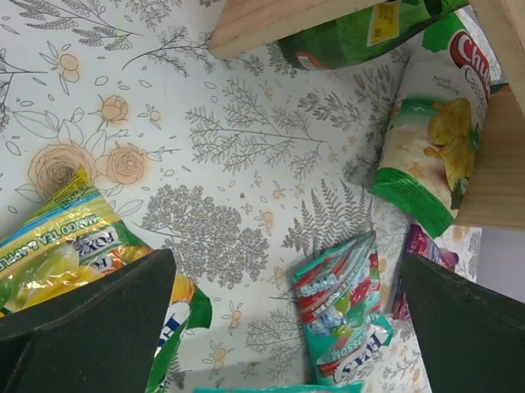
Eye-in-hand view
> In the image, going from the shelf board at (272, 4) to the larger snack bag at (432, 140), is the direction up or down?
down
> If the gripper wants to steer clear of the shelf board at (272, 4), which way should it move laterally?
right
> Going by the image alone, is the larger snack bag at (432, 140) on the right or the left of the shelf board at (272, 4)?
right
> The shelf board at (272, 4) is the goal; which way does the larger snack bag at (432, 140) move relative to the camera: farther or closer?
closer
